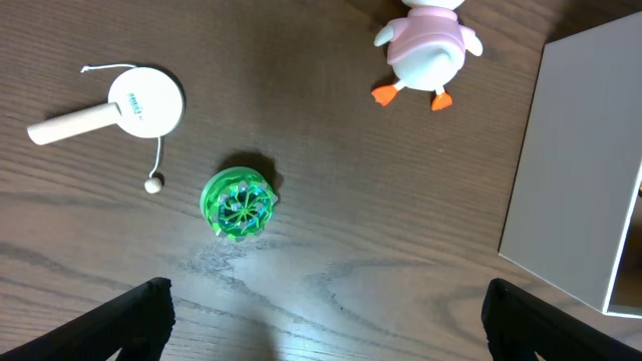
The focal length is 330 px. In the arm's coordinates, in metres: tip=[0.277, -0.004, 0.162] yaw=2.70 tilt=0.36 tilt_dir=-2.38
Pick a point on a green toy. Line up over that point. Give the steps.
Green toy: pixel (239, 199)
Going straight down, the gripper lands at: (294, 197)
Gap right in the picture ≈ -0.040 m
Gap up in the picture ≈ 0.005 m
Picture right, in the arm's axes = (cos(yaw), sin(yaw)) = (cos(2.70), sin(2.70)) = (-0.904, 0.427)
Picture up, in the arm's axes = (-sin(yaw), cos(yaw)) = (-0.427, -0.904)
Move = gap right × picture right + gap up × picture up = -0.040 × (-0.904, 0.427) + 0.005 × (-0.427, -0.904) = (0.034, -0.022) m
Goal = tip + move = (0.277, -0.004) + (0.034, -0.022) = (0.311, -0.026) m
Length of the move = √(0.034² + (-0.022)²) = 0.040 m
Lined up already (within 0.02 m)? 0.040 ≥ 0.02, so no
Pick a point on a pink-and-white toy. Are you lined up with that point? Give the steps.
Pink-and-white toy: pixel (431, 41)
Going straight down, the gripper lands at: (294, 197)
Gap right in the picture ≈ 0.089 m
Gap up in the picture ≈ 0.112 m
Picture right, in the arm's axes = (cos(yaw), sin(yaw)) = (cos(2.70), sin(2.70)) = (-0.904, 0.427)
Picture up, in the arm's axes = (-sin(yaw), cos(yaw)) = (-0.427, -0.904)
Move = gap right × picture right + gap up × picture up = 0.089 × (-0.904, 0.427) + 0.112 × (-0.427, -0.904) = (-0.128, -0.063) m
Goal = tip + move = (0.277, -0.004) + (-0.128, -0.063) = (0.149, -0.067) m
Length of the move = √((-0.128)² + (-0.063)²) = 0.143 m
Lined up (within 0.02 m)? 0.143 ≥ 0.02, so no
